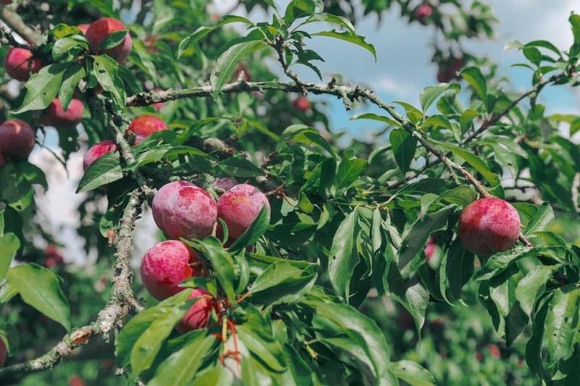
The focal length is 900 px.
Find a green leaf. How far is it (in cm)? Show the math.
Pixel: (344, 255)
Edge pixels: (338, 295), (350, 212)
Size in the image = sqrt((350 - 338)**2 + (295 - 212)**2) = 84 px
Actual size ~ 6.4 cm
Distance from the camera = focal length * actual size / size in the image = 900 * 6.4 / 84 = 68.6 cm
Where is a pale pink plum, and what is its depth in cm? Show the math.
Pixel: (185, 212)
Edge pixels: (152, 205), (217, 218)
Size in the image = sqrt((217 - 152)**2 + (218 - 205)**2) = 66 px
Actual size ~ 5.0 cm
Distance from the camera = focal length * actual size / size in the image = 900 * 5.0 / 66 = 68.2 cm
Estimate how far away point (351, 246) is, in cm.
69.5
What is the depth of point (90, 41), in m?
0.883
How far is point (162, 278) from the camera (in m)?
0.658
